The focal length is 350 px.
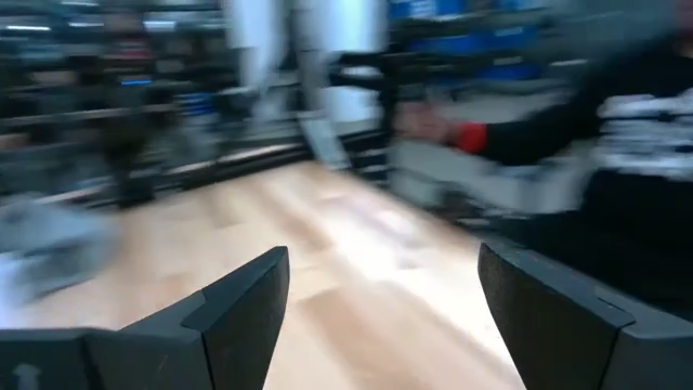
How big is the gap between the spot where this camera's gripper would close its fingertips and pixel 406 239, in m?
0.35

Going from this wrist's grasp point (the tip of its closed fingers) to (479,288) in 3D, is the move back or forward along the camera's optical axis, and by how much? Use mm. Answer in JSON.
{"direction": "forward", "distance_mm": 244}

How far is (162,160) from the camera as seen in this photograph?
0.68m

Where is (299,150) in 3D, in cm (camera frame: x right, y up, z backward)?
(-11.7, 11.1, -81.1)

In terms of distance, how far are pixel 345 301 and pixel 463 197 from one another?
8.18 inches

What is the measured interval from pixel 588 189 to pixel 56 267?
3.140ft

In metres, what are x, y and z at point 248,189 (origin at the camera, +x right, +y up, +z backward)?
(-0.193, 0.018, -0.665)

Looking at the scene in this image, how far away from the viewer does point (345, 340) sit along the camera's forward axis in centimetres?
30.4

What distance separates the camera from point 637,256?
67.3cm

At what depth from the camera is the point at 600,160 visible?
75.5 centimetres

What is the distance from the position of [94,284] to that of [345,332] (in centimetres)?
31.3

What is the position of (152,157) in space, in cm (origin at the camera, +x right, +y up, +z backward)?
(-37.7, 7.7, -66.3)

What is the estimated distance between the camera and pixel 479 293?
34.8 cm

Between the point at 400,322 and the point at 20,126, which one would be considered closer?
the point at 400,322

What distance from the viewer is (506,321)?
0.297ft

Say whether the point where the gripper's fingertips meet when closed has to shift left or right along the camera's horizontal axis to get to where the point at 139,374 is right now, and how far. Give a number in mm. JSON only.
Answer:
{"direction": "left", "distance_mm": 36}

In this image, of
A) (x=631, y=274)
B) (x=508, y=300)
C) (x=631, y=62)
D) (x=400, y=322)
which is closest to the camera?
(x=508, y=300)

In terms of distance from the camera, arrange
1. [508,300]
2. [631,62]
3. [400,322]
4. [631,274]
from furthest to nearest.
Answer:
[631,62] > [631,274] > [400,322] > [508,300]

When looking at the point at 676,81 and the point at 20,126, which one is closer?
the point at 20,126

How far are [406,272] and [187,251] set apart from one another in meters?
0.29

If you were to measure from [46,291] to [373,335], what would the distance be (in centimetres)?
38.5

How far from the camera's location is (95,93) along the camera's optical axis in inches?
18.41

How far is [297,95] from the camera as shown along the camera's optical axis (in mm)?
773

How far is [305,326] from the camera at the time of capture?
323mm

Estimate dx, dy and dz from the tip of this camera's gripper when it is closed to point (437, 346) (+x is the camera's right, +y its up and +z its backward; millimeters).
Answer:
(63, -104, -181)

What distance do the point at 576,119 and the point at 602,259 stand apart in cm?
32.4
